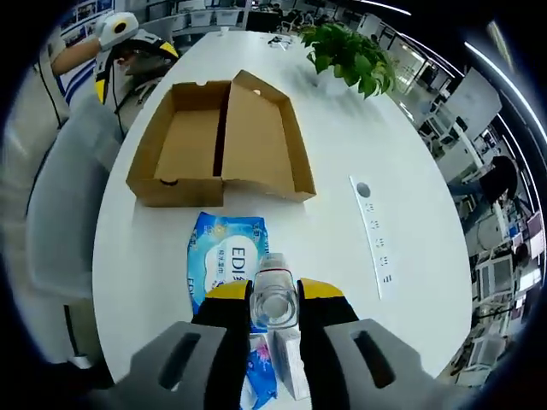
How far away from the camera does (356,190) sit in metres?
0.38

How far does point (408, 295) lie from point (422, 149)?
26.26 inches

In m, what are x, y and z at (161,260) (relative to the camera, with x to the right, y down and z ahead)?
(-0.187, 0.097, 0.244)

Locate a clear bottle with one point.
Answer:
[275,295]

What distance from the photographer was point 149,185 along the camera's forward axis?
21.6cm

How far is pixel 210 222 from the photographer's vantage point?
248 mm

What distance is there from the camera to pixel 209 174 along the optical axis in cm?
32.9

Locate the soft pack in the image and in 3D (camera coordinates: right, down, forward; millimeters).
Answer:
(226, 260), at (-65, 82, 232)

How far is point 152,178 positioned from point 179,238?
0.452 feet

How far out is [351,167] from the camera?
41.3 cm

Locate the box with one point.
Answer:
(222, 141)

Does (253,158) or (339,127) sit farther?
(339,127)

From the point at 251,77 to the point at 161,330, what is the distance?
55.3cm

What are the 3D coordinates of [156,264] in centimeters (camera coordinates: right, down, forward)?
(-19.4, 10.4, 23.9)

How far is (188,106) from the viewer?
0.39 m

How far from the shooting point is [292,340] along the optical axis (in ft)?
0.58

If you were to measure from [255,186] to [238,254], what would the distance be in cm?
9.7

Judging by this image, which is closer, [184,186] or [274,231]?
[184,186]

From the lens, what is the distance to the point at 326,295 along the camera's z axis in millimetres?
84

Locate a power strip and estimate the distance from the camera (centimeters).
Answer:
(372, 226), 34.8 centimeters
